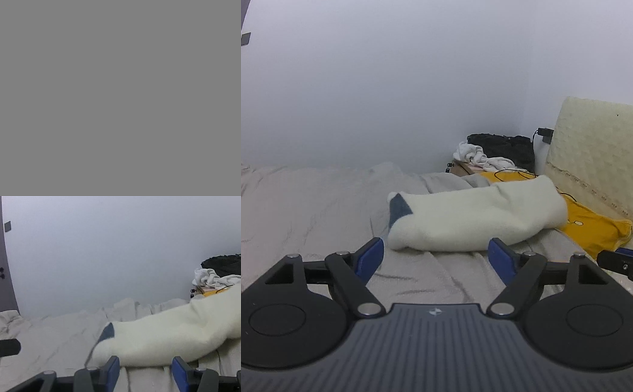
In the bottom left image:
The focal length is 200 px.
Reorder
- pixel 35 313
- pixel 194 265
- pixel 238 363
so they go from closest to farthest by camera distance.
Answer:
pixel 238 363
pixel 194 265
pixel 35 313

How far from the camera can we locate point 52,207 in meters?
1.39

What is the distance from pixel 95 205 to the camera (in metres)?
1.30

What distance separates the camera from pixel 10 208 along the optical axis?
4.876 ft

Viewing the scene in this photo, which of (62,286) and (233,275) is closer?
(233,275)

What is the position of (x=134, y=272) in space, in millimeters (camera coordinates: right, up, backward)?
(93, 151, -1343)

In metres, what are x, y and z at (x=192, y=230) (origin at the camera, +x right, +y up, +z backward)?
(0.448, 0.417, -1.165)

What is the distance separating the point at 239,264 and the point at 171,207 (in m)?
0.56

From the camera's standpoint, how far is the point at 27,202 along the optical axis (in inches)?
56.36

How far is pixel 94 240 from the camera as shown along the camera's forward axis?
1367 millimetres

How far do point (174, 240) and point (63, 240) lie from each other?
2.660 feet

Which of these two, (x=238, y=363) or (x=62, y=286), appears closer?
(x=238, y=363)

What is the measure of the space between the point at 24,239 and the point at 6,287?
20.82 inches

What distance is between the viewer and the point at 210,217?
3.644ft

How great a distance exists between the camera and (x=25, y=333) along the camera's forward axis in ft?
2.78

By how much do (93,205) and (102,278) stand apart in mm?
538

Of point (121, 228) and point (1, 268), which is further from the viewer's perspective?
point (1, 268)

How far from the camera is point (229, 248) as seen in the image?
1125 mm

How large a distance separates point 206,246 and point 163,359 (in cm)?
99.5

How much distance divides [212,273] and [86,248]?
87.3 centimetres

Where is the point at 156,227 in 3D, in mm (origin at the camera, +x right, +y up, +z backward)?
(225, 437, -1225)

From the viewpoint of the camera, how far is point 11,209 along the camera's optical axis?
4.881 feet

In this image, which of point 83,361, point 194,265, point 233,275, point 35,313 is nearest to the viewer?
point 83,361
